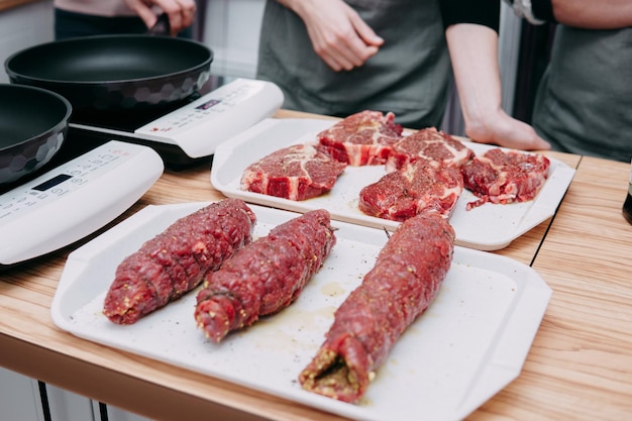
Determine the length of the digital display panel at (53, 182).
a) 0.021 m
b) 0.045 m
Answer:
b)
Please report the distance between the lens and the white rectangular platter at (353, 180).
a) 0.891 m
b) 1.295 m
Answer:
b)
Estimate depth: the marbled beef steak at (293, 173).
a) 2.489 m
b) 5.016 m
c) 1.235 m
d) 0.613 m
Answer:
c)
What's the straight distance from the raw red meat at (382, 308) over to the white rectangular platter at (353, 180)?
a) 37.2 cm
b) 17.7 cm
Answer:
a)
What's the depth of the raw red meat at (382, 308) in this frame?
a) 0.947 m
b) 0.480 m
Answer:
a)
